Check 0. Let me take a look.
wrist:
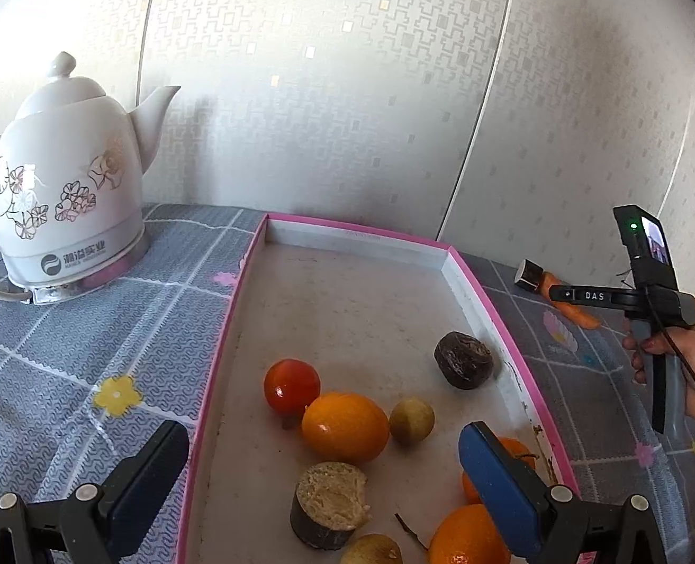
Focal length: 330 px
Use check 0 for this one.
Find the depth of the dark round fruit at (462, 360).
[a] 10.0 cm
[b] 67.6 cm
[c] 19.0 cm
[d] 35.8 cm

[c]

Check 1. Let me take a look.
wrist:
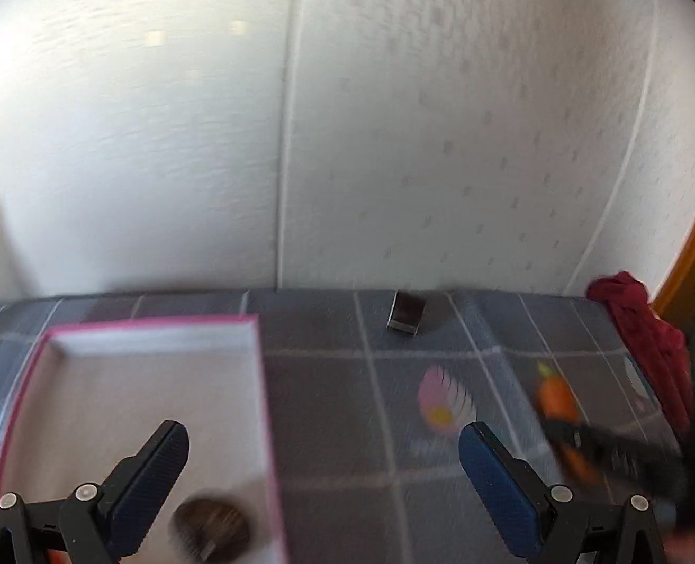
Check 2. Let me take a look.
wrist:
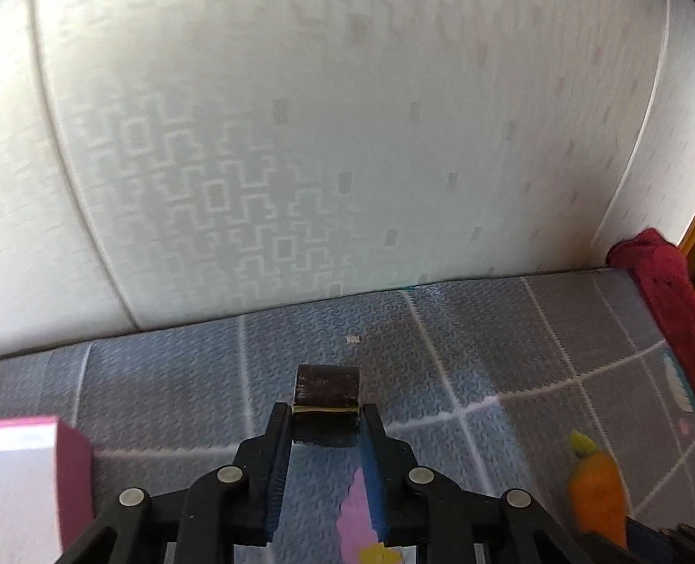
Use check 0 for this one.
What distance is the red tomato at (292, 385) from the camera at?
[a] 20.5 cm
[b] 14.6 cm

[b]

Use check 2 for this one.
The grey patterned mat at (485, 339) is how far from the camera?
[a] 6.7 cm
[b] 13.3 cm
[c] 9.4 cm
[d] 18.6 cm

[d]

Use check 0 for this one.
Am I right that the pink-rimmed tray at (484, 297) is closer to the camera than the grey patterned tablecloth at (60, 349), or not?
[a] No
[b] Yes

[a]

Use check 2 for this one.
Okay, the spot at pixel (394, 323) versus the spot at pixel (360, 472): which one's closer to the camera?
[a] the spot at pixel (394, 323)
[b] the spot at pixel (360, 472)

[b]

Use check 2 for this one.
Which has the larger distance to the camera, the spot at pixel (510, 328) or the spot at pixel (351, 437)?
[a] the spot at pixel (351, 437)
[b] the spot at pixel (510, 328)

[b]

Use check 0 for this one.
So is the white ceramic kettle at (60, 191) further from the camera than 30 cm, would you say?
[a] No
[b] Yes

[a]

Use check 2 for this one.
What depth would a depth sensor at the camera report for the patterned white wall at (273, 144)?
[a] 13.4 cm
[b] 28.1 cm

[a]

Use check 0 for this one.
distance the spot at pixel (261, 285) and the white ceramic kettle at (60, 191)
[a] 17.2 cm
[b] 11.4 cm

[a]

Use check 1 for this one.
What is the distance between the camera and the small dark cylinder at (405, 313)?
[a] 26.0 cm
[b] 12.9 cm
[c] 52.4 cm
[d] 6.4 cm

[a]

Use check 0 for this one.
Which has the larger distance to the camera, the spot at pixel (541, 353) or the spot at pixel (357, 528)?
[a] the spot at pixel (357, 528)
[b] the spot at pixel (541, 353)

[b]

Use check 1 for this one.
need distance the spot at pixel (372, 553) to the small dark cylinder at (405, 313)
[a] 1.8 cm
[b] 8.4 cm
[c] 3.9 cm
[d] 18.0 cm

[d]

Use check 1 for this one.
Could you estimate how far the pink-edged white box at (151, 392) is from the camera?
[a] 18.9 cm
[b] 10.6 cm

[a]

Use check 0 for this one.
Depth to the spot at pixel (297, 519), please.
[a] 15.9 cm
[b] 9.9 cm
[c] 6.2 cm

[b]

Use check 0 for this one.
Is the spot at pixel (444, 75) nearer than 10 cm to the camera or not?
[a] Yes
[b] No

[b]

